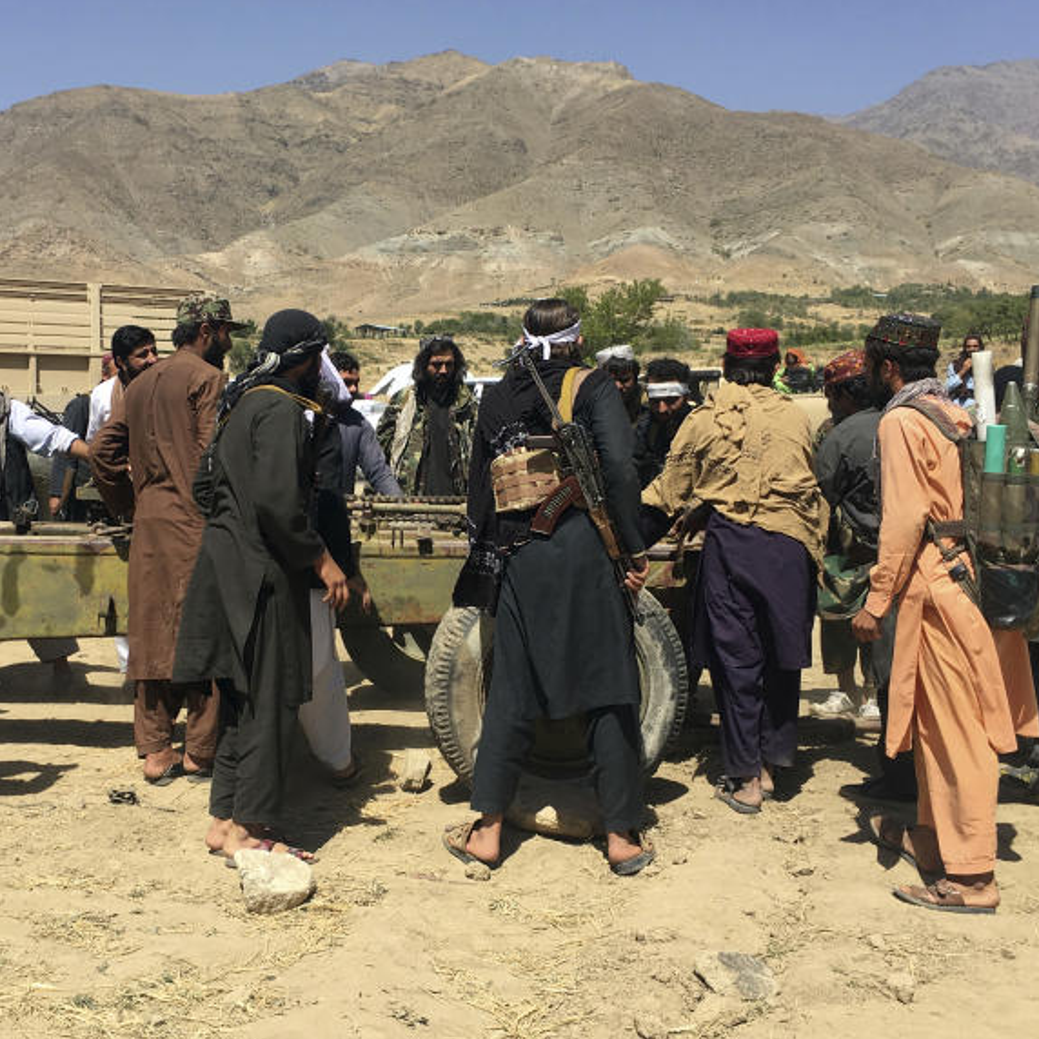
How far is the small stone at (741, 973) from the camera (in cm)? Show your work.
Edges: (693, 967), (778, 987)
Actual span ≈ 23.0 cm
Span in pixels = √((778 − 693)² + (987 − 967)²) = 87 px
Focal length ≈ 1200 px
Distance from the camera = focal length × actual span ÷ span in pixels = 1200 × 23.0 ÷ 87 = 317.2 cm
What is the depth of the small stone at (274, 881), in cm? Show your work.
Edges: (239, 881), (316, 881)
Actual span ≈ 23.6 cm
Span in pixels = 316 − 239 = 77 px
Distance from the camera = focal length × actual span ÷ span in pixels = 1200 × 23.6 ÷ 77 = 367.8 cm
